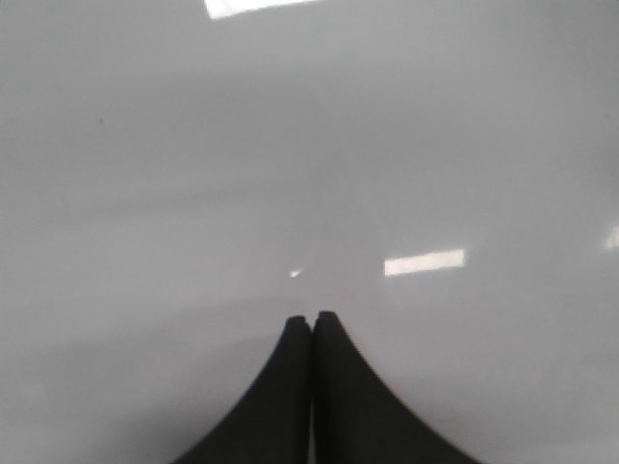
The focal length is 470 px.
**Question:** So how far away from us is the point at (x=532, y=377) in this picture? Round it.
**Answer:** In this image, the depth of the point at (x=532, y=377) is roughly 14 cm.

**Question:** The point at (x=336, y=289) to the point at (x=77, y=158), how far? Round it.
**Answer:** The distance separating the point at (x=336, y=289) and the point at (x=77, y=158) is roughly 9 cm.

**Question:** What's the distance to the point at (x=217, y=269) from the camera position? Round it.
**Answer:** From the viewpoint of this photo, the point at (x=217, y=269) is 15 cm away.

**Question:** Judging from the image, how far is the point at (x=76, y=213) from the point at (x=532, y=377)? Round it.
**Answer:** The distance from the point at (x=76, y=213) to the point at (x=532, y=377) is 15 cm.

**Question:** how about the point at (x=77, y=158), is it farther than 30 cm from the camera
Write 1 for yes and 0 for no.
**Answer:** 0

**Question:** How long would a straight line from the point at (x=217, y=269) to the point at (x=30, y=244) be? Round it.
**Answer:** Taking depth into account, the point at (x=217, y=269) and the point at (x=30, y=244) are 6 cm apart.

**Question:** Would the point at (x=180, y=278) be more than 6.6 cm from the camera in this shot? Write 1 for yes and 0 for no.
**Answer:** 1

